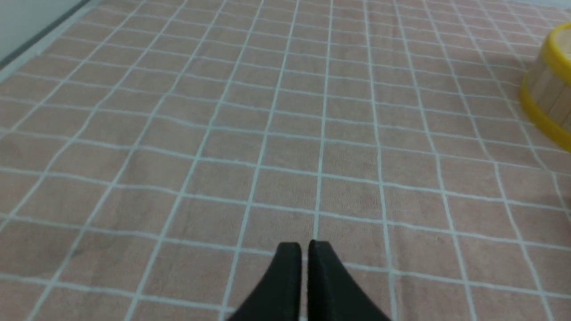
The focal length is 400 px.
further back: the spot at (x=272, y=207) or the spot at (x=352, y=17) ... spot at (x=352, y=17)
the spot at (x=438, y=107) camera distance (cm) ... 40
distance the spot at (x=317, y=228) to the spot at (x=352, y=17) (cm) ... 36
